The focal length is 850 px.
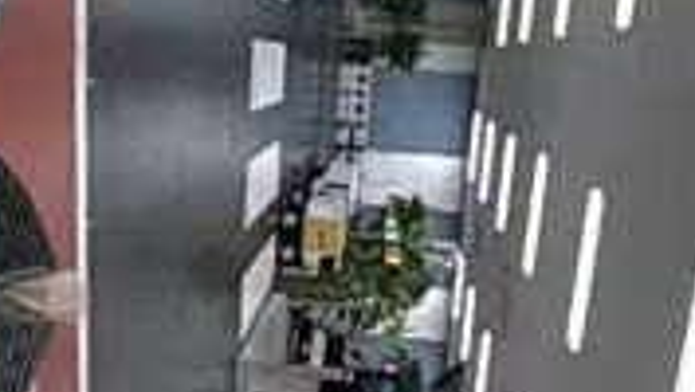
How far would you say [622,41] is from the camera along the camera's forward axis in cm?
635.2

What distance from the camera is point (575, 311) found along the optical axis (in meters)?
6.654

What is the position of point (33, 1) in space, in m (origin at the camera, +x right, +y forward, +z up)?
(-0.946, 2.618, 0.579)

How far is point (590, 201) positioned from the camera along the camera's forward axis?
662.9cm

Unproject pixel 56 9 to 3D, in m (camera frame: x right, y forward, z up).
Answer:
(-0.939, 2.808, 0.595)

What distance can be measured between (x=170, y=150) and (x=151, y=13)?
764 millimetres

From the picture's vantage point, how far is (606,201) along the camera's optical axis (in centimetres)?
621.5

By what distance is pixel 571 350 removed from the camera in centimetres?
669.4

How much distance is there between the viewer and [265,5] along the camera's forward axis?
23.095 feet

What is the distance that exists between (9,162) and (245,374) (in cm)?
466.7

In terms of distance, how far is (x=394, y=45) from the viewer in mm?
14348

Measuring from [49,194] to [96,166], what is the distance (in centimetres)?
47.1

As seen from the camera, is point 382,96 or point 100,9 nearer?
point 100,9

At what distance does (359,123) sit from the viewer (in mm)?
14526

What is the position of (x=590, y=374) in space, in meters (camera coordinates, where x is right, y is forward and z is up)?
(1.770, 6.109, -1.306)

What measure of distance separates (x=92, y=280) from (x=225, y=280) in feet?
9.341

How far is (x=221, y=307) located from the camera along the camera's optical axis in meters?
6.046

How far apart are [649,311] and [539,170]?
396.1 centimetres

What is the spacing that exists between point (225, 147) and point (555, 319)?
343.1cm
